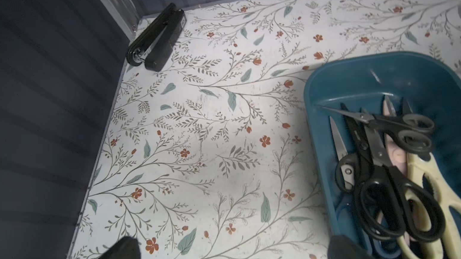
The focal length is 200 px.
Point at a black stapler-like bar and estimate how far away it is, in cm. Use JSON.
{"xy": [151, 48], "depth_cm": 41.6}
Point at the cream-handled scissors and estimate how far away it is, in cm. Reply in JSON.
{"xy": [421, 168], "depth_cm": 23.3}
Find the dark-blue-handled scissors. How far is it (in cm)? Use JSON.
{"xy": [409, 129], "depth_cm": 24.6}
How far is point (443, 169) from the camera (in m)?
0.239
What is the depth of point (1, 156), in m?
0.264
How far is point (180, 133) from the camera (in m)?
0.340
